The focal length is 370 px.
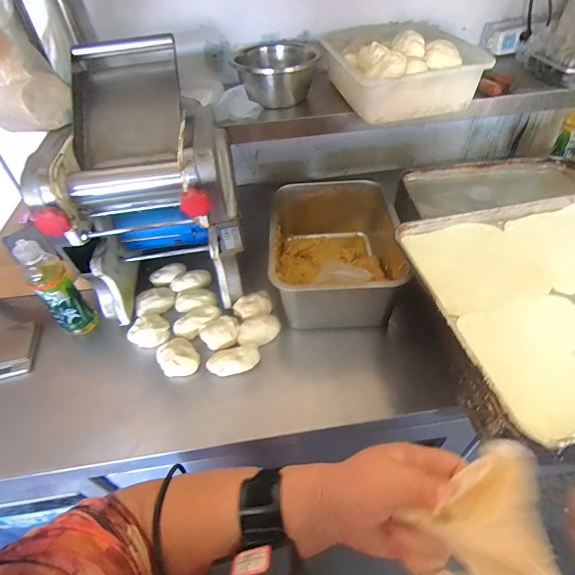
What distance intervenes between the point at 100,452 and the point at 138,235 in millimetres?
406

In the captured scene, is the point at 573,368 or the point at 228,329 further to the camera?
the point at 228,329

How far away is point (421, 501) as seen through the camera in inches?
9.34

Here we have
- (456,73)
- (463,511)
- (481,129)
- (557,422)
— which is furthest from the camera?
(481,129)

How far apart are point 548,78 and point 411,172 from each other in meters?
0.372

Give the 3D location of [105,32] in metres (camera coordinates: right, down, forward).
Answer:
(-0.458, -0.644, 0.926)

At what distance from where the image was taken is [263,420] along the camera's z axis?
0.662 meters

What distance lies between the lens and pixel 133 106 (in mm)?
720

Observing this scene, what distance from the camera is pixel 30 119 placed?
0.619 m

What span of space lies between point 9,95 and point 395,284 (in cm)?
71.9

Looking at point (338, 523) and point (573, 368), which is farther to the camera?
point (573, 368)

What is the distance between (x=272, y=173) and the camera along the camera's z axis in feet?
3.812

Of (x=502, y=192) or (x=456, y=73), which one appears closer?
(x=456, y=73)

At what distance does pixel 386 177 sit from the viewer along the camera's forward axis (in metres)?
1.103

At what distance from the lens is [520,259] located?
618 millimetres

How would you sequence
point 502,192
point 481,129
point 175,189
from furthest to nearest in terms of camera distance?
point 481,129
point 502,192
point 175,189

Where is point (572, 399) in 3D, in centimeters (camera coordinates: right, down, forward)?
(36.0, 14.1, 46.4)

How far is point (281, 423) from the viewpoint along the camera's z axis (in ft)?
2.164

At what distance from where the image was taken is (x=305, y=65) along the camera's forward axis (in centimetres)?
78.4

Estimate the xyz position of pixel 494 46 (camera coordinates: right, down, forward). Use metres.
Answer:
(0.538, -0.625, 0.954)

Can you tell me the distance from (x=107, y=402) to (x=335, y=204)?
66.6 cm

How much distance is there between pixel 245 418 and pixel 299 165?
0.812m

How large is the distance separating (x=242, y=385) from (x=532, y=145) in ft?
4.027
